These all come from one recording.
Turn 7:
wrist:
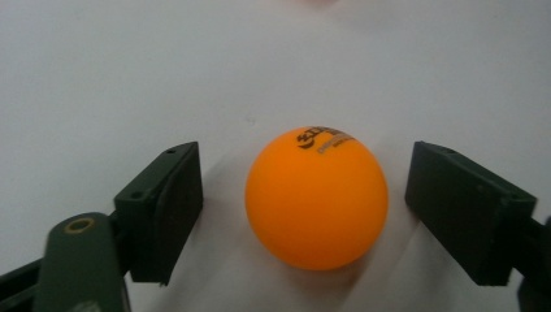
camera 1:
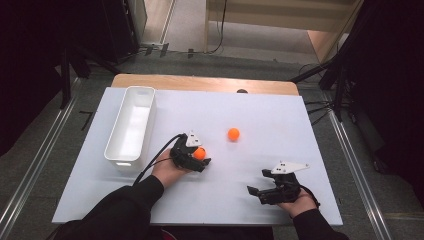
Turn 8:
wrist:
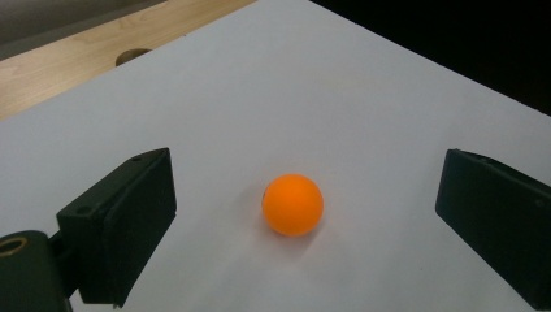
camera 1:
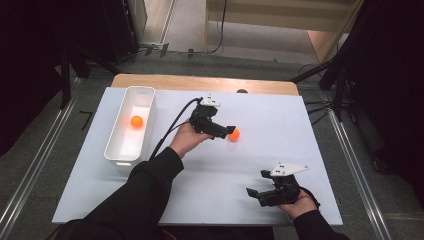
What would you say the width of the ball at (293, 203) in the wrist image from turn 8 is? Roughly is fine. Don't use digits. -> four centimetres
